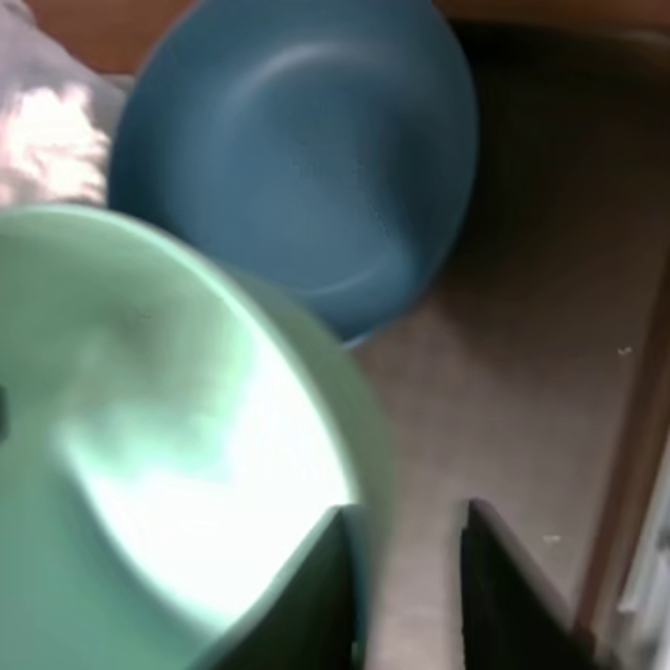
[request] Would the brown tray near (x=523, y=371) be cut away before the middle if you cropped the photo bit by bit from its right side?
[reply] Yes
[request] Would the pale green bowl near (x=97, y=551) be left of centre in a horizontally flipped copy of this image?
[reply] No
